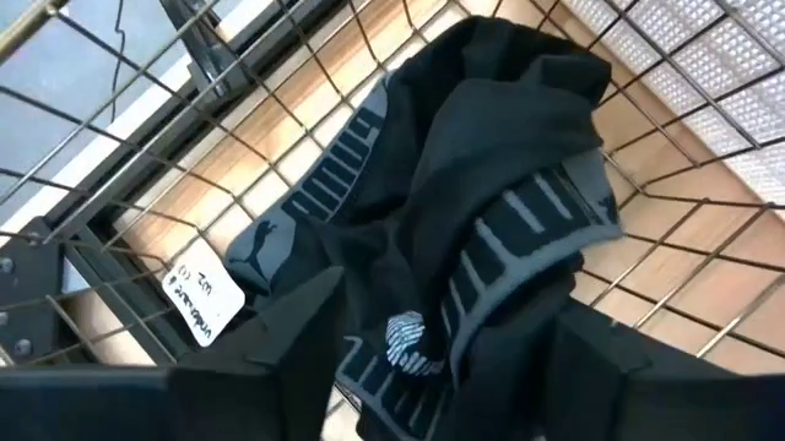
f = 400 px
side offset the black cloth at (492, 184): right by 12 millimetres
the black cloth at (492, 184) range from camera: 90 millimetres
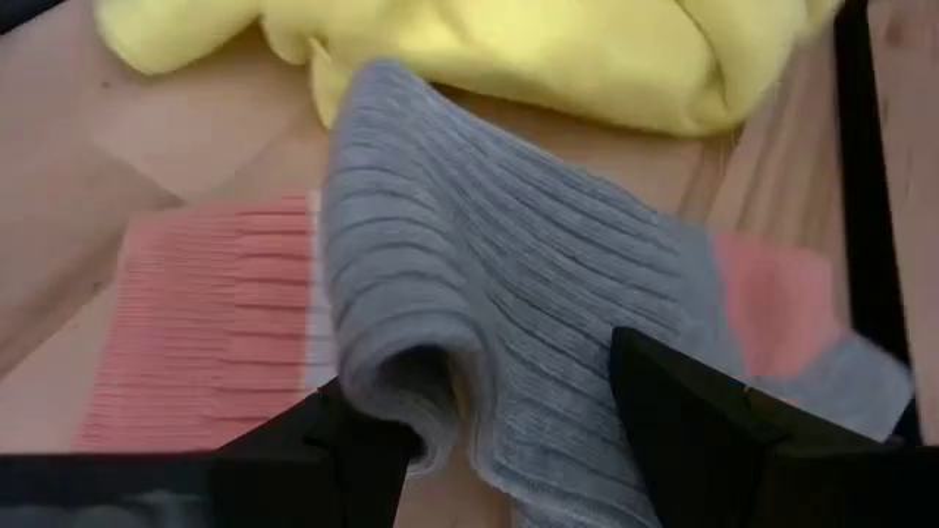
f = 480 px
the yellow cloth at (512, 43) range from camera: 148 millimetres
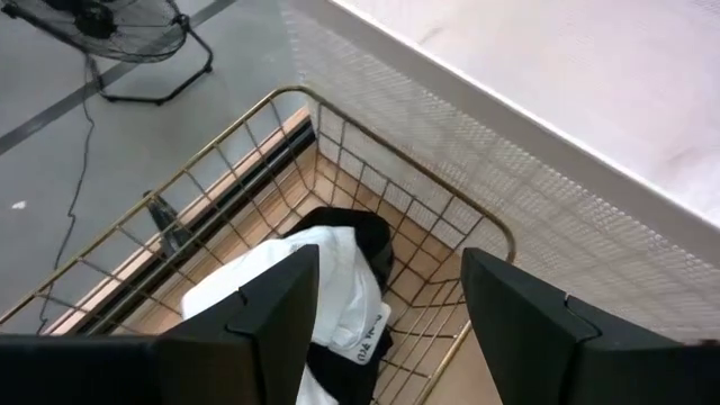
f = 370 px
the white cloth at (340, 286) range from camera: 258 millimetres
